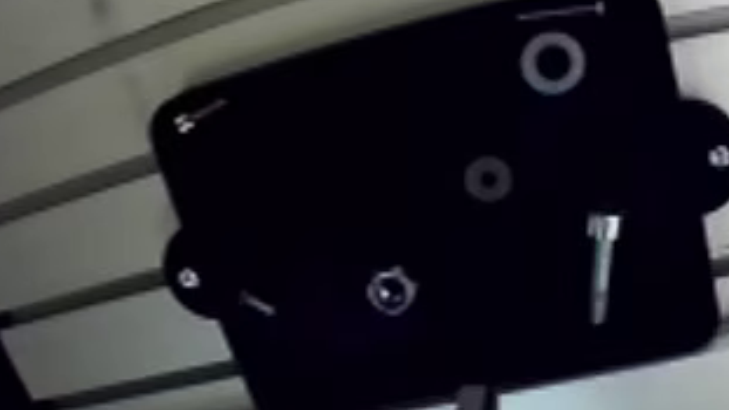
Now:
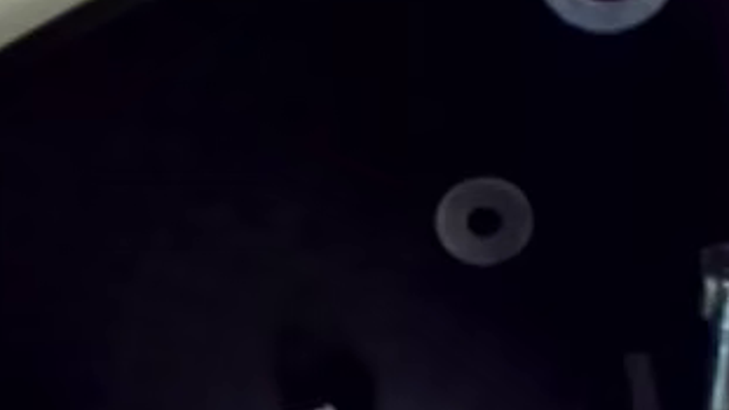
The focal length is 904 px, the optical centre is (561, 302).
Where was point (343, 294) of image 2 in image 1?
[414, 209]
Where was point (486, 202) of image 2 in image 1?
[490, 169]
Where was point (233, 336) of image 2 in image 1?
[354, 226]
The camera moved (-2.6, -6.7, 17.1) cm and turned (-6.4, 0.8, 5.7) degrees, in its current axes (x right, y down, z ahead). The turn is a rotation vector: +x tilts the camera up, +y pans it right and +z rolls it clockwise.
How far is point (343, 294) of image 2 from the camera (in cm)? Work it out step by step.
Same point in image 1: (414, 209)
Lens distortion: small
Without the rotation = (414, 209) rotated by (6.4, -0.8, -5.7) degrees = (385, 121)
Shift in y = 121 − 294 = -173 px
Pixels from centre = 121 − 302 = -181 px
Depth = (focal length × move down − pixels from centre × move ahead) ÷ shift = (904 × (-6.7) − (-181) × 17.1) ÷ (-173) = (-6056.8 − (-3095.1)) ÷ (-173) = -2961.7 ÷ (-173) = 17.1 cm
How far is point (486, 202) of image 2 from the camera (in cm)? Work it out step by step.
Same point in image 1: (490, 169)
Lens distortion: small
Without the rotation = (490, 169) rotated by (6.4, -0.8, -5.7) degrees = (457, 72)
Shift in y = 72 − 202 = -130 px
Pixels from centre = 72 − 302 = -230 px
Depth = (focal length × move down − pixels from centre × move ahead) ÷ shift = (904 × (-6.7) − (-230) × 17.1) ÷ (-130) = (-6056.8 − (-3933)) ÷ (-130) = -2123.8 ÷ (-130) = 16.3 cm
